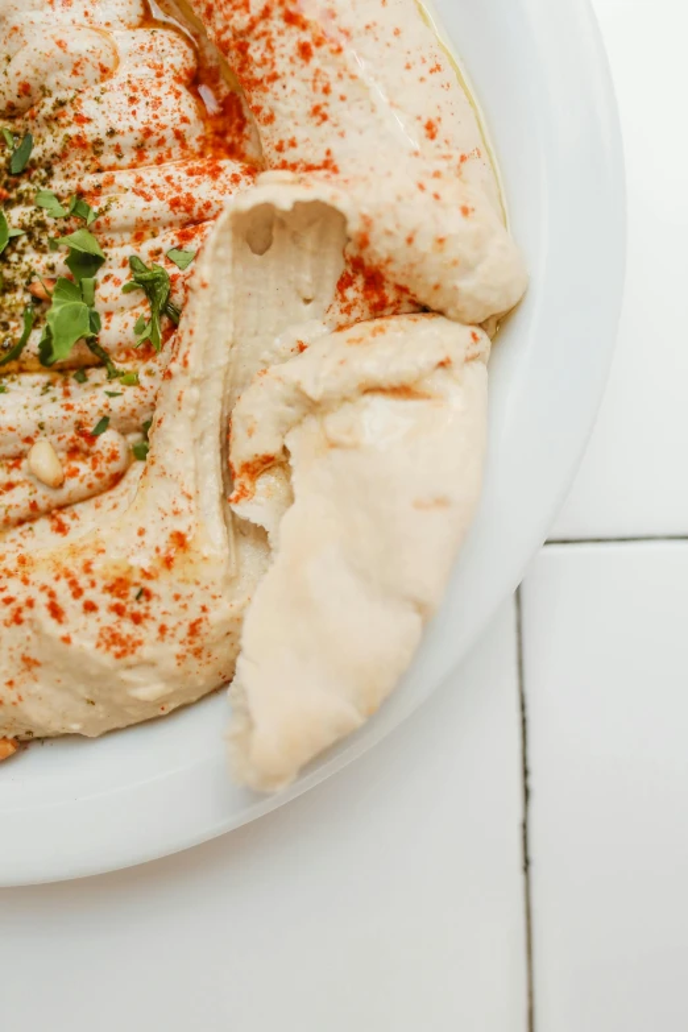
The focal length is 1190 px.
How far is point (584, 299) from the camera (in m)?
0.243
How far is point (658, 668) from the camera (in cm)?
28.9
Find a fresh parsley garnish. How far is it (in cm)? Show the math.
Location: (154, 298)
Endpoints: (136, 255), (158, 349)
Span in the image = sqrt((158 - 136)^2 + (349 - 255)^2) = 97 px
Physical span ≈ 2.1 cm
Distance = focal length * physical span / span in the image = 1190 * 2.1 / 97 = 25.8 cm
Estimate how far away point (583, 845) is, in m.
0.290
